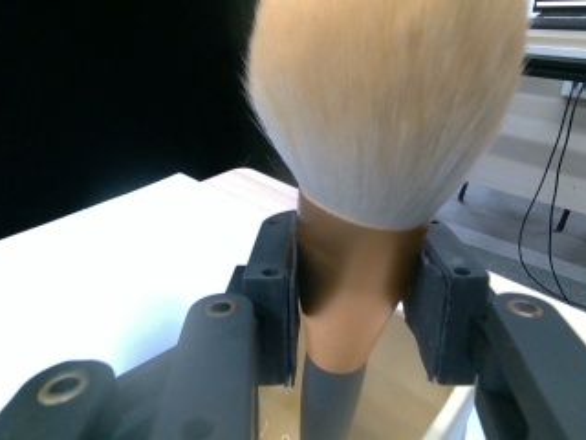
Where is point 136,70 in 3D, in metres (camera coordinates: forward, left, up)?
(1.061, 0.408, 0.390)

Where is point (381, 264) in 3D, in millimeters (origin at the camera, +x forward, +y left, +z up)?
(81, -18, -9)

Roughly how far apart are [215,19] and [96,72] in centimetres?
37.9

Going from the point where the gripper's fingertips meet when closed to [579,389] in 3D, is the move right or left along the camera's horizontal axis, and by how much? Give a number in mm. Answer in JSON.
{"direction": "right", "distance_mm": 21}

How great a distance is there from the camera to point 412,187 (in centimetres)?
7.0

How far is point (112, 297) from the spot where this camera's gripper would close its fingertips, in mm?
287

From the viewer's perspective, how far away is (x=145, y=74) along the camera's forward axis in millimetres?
1079

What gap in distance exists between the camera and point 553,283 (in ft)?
4.140

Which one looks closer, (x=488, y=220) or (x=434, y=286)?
(x=434, y=286)

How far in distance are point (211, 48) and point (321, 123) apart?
4.070ft

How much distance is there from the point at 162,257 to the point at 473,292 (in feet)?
1.146

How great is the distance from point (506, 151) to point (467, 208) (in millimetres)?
489

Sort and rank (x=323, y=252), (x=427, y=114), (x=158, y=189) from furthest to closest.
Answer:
(x=158, y=189) → (x=323, y=252) → (x=427, y=114)

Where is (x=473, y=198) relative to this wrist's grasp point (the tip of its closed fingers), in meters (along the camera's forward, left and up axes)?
(1.648, -0.805, 0.102)

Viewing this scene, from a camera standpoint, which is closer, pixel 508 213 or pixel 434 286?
pixel 434 286

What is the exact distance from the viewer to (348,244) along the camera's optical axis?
3.12 inches

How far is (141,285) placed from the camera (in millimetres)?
350

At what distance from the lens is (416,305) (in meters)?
0.087

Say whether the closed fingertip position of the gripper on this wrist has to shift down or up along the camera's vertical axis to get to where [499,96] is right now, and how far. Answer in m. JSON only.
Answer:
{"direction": "up", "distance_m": 0.026}

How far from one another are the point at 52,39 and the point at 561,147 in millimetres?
1371

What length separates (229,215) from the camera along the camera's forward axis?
441 millimetres

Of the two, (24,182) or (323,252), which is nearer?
(323,252)

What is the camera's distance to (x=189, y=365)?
55mm

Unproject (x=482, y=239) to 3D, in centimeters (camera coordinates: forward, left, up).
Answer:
(150.5, -73.8, -7.5)

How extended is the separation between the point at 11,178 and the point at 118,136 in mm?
258

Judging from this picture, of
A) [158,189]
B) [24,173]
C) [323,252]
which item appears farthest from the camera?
[24,173]

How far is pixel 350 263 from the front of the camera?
0.268 ft
